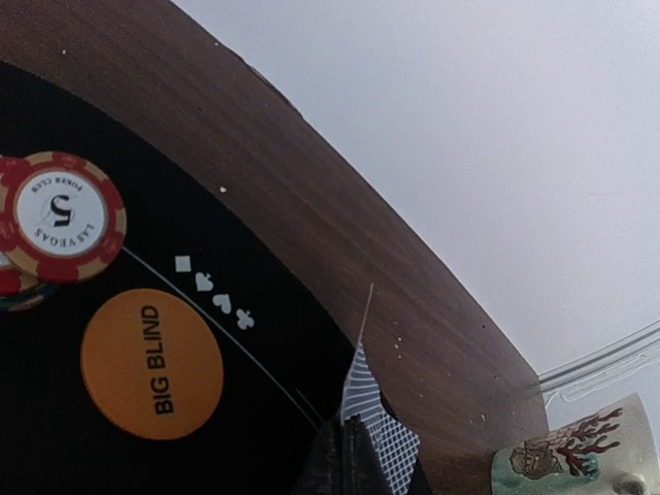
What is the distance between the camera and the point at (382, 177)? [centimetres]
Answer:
Its depth is about 31.2 cm.
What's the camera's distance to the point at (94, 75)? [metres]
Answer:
It's roughly 0.121 m from the lens.
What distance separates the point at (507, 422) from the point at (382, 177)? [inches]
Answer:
Estimated: 11.4 in.
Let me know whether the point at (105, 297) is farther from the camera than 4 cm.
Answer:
yes
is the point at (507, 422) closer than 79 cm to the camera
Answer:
yes
